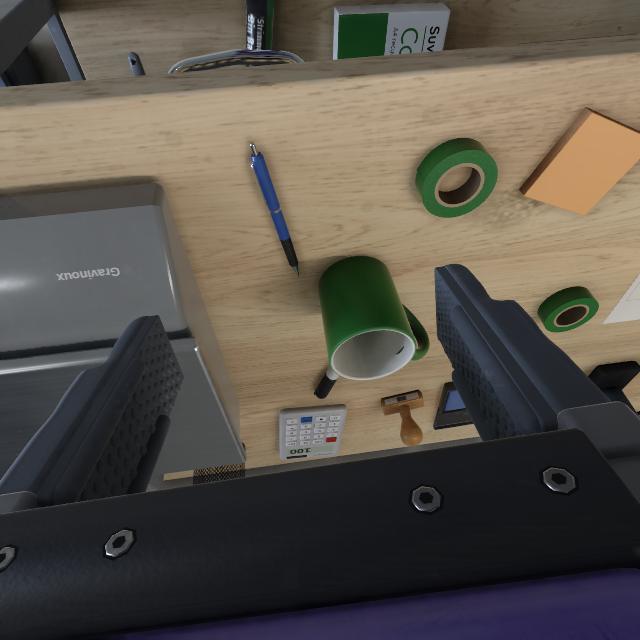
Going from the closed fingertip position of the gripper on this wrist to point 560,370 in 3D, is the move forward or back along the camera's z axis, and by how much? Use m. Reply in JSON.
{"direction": "back", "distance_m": 0.064}

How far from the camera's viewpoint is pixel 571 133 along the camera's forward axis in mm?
339

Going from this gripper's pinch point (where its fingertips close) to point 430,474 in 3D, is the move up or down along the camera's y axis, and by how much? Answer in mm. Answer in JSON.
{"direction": "down", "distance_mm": 20}

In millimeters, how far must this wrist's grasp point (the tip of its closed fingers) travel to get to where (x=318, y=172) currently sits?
226

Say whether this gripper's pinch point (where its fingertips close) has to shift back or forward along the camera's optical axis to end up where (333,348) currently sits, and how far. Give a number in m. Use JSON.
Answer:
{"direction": "forward", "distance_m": 0.215}

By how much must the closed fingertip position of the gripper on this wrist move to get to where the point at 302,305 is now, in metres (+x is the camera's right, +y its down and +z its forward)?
(-0.012, -0.017, 0.309)

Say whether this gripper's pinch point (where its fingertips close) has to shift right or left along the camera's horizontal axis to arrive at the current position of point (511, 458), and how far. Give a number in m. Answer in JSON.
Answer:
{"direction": "right", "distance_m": 0.034}

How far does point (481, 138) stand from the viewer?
340 millimetres

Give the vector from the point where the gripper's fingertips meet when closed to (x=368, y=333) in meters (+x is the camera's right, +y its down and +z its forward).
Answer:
(0.057, 0.012, 0.290)

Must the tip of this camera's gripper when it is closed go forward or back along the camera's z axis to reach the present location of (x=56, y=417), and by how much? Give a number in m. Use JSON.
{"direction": "back", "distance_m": 0.048}

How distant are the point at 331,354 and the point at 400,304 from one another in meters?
0.080

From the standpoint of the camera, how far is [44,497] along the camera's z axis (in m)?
0.084

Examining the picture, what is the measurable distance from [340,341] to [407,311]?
4.53 inches

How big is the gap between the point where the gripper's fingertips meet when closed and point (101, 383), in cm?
6.6

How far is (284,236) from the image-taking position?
1.234ft

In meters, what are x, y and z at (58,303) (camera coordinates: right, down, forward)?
(-0.193, -0.012, 0.318)

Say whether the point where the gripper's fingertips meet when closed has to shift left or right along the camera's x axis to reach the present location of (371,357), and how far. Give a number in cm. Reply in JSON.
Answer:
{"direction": "right", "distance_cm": 5.7}

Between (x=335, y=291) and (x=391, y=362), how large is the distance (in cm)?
8.8

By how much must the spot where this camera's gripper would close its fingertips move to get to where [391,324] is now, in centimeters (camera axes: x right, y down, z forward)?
(6.6, 0.2, 20.5)

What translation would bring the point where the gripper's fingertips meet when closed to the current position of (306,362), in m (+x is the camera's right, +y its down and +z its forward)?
(-0.011, 0.052, 0.392)
